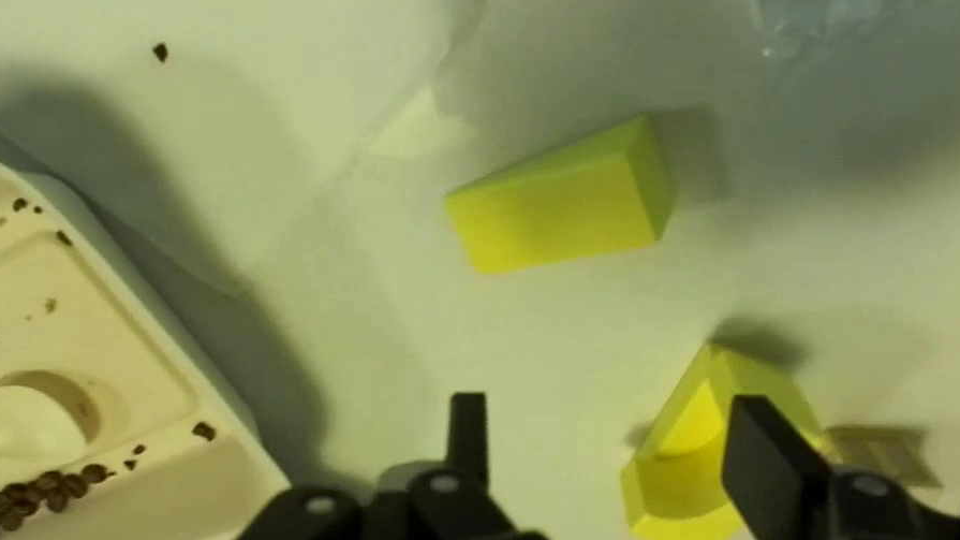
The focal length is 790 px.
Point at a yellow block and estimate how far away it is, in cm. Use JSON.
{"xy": [578, 203], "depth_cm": 21.7}
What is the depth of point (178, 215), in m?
0.246
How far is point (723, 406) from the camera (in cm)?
23.3
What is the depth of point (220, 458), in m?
0.295
